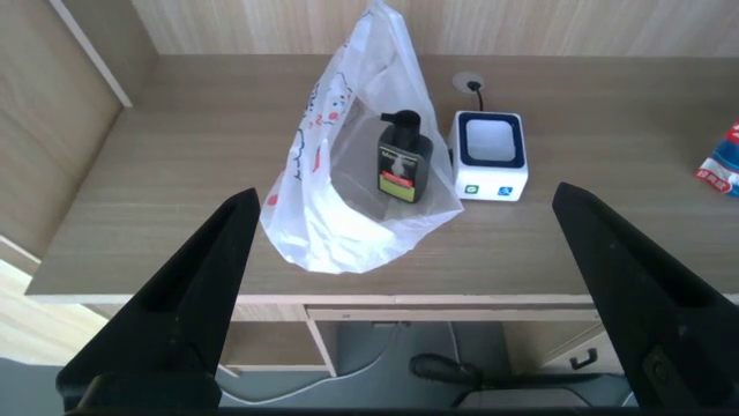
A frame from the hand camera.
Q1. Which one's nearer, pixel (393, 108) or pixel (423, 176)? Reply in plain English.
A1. Looking at pixel (393, 108) and pixel (423, 176), what sits nearer the lens is pixel (423, 176).

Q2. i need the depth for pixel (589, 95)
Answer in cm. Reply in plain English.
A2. From where the picture was taken, pixel (589, 95) is about 66.9 centimeters away.

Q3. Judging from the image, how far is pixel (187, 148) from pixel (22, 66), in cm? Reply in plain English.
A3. As the crow flies, pixel (187, 148) to pixel (22, 66) is 20.4 centimeters.

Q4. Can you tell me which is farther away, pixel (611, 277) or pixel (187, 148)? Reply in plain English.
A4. Between pixel (187, 148) and pixel (611, 277), the one that lies farther from the camera is pixel (187, 148).

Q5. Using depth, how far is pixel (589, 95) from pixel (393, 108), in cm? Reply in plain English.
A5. Between pixel (589, 95) and pixel (393, 108), the distance is 36.5 centimeters.

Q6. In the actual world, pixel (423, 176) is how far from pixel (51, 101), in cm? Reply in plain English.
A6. The Euclidean distance from pixel (423, 176) to pixel (51, 101) measures 50.3 centimeters.

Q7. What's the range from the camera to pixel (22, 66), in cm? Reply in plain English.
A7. Looking through the camera, pixel (22, 66) is about 47.9 centimeters away.

